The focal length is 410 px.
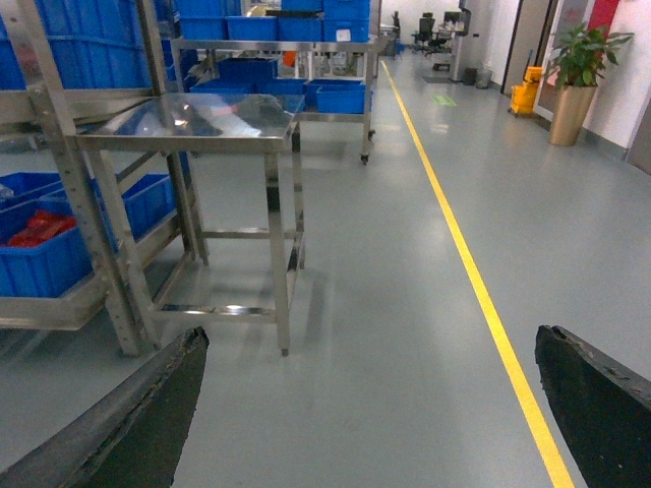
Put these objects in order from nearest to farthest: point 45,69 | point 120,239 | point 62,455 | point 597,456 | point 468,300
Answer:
point 62,455 < point 597,456 < point 45,69 < point 120,239 < point 468,300

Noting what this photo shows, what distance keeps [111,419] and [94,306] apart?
1.398m

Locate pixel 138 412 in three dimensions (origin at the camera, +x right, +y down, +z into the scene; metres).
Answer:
(-0.034, 0.028, 0.071)

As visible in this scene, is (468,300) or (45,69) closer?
(45,69)

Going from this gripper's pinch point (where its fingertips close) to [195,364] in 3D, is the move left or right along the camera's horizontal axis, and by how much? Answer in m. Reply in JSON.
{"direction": "left", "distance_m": 0.040}

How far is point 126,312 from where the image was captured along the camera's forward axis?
1362 millimetres

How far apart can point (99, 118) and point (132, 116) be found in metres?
0.094

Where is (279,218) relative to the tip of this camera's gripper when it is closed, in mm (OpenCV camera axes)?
(-163, -127, 1078)

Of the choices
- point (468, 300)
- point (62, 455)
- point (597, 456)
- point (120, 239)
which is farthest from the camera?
point (468, 300)

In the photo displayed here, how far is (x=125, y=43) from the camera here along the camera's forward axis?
1.461 metres

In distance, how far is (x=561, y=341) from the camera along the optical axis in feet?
0.307

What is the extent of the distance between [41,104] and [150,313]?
714 mm

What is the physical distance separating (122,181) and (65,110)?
0.776ft

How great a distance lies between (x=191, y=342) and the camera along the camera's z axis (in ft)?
0.300

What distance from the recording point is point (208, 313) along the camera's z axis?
1.388 meters

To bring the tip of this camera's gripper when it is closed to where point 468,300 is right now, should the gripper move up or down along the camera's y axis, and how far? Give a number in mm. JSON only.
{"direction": "down", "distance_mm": 178}

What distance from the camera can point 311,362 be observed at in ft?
4.783

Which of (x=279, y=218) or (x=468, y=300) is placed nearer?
(x=279, y=218)

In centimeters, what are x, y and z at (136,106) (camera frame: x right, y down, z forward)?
(-68.5, -51.9, 142.3)

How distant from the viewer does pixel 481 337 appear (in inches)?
62.05

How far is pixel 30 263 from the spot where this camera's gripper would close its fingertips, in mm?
1314

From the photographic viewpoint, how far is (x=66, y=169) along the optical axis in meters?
1.077

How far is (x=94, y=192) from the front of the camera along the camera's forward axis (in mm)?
1166

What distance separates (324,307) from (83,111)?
108.6 centimetres

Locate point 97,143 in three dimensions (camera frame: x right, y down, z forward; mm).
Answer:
(-621, -292, 1073)

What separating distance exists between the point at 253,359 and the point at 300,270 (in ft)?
1.952

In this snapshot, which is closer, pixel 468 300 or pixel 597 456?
pixel 597 456
